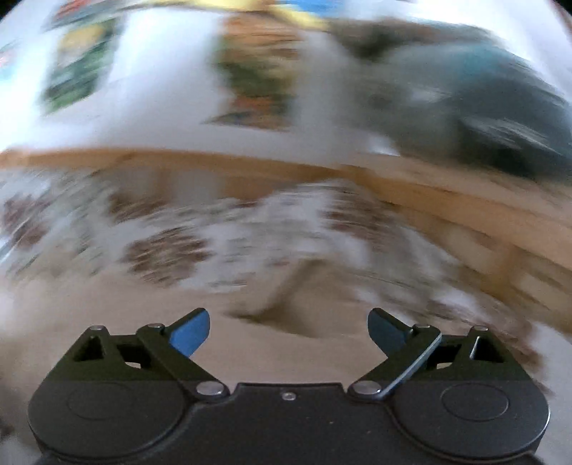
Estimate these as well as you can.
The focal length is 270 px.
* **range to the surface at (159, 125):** 630 millimeters
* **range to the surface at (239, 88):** 658 millimeters
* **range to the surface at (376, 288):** 365 millimeters
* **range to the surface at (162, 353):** 69 millimeters
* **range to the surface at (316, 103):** 726 millimeters
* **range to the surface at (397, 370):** 62 millimeters
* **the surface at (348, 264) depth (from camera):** 425 millimeters
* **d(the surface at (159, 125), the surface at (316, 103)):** 461 millimeters
